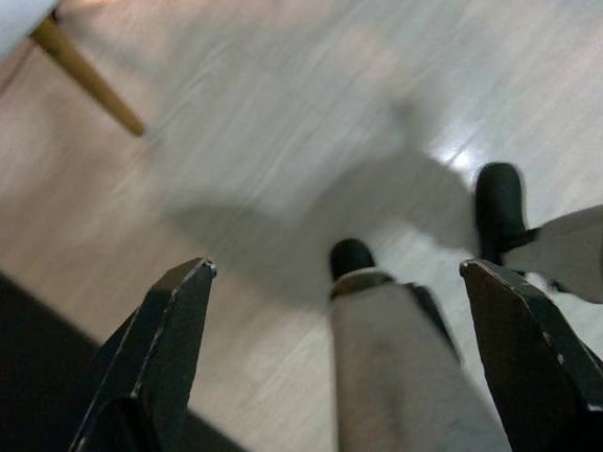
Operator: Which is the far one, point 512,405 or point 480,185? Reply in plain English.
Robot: Looking at point 512,405 and point 480,185, the one further back is point 480,185.
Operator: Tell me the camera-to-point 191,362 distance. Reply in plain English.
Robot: Point 191,362 has a depth from the camera of 9.3 cm.
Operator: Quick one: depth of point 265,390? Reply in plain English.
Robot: Point 265,390 is at a depth of 66.1 cm.
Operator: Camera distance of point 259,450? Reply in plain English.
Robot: Along the camera's viewing axis, point 259,450 is 67.4 cm out.
